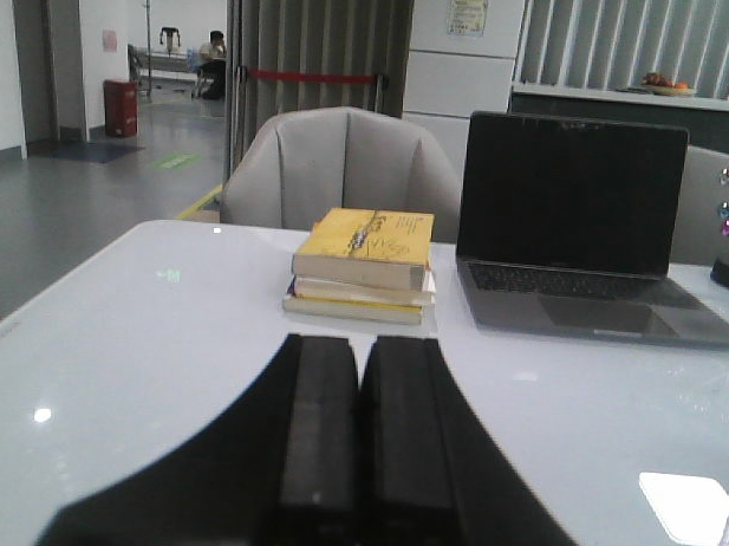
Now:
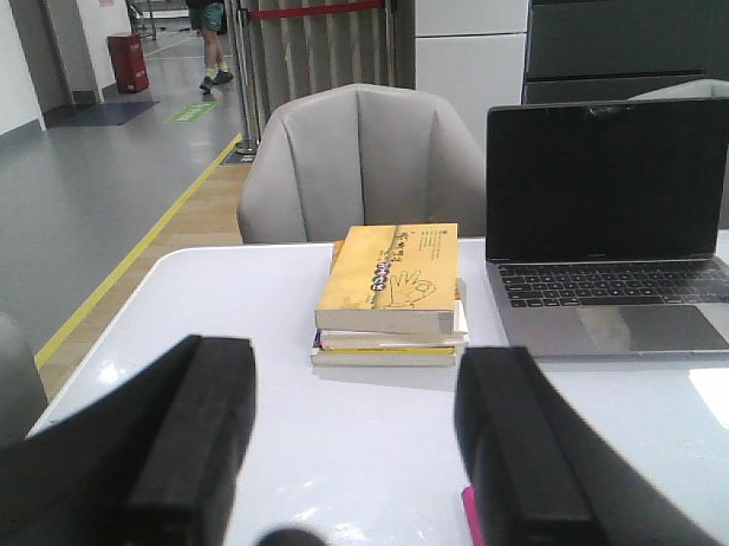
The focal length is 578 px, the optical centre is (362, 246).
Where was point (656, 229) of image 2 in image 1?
[615, 245]
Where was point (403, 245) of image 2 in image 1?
[381, 222]
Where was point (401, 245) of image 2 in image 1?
[379, 222]
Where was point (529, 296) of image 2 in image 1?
[495, 284]
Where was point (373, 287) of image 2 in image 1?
[351, 245]
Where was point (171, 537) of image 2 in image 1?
on the gripper
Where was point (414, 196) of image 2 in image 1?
hidden
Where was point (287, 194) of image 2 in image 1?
[270, 196]
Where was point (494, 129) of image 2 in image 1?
[475, 132]
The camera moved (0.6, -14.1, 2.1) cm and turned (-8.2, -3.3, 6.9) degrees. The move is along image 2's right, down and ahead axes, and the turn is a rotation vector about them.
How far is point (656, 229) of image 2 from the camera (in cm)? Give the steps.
Same point in image 1: (615, 245)
Lens distortion: small
Corrected for the turn = (615, 245) rotated by (8.2, 3.3, -6.9) degrees = (653, 127)
Disparity in y = 127 − 229 = -102 px
Pixels from centre = 127 − 246 = -119 px
Depth = (focal length × move down − pixels from centre × move ahead) ÷ disparity = (578 × (-14.1) − (-119) × 2.1) ÷ (-102) = (-8149.8 − (-249.9)) ÷ (-102) = -7899.9 ÷ (-102) = 77.5 cm
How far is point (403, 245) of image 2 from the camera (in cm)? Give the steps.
Same point in image 1: (381, 222)
Lens distortion: small
Corrected for the turn = (381, 222) rotated by (8.2, 3.3, -6.9) degrees = (407, 134)
Disparity in y = 134 − 245 = -111 px
Pixels from centre = 134 − 246 = -112 px
Depth = (focal length × move down − pixels from centre × move ahead) ÷ disparity = (578 × (-14.1) − (-112) × 2.1) ÷ (-111) = (-8149.8 − (-235.2)) ÷ (-111) = -7914.6 ÷ (-111) = 71.3 cm
